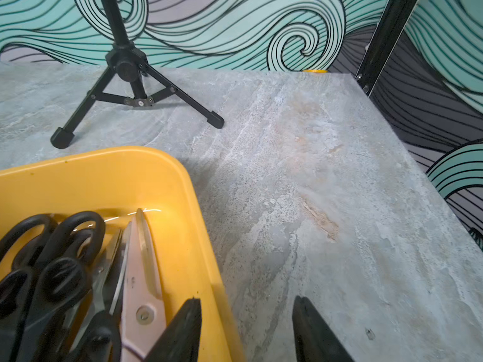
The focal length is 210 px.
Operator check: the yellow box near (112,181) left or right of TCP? left
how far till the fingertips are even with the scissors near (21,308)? 0.6 in
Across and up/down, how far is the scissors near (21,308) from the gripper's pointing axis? 4.9 in to the left, then 0.9 in down
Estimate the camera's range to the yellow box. 6.5 in
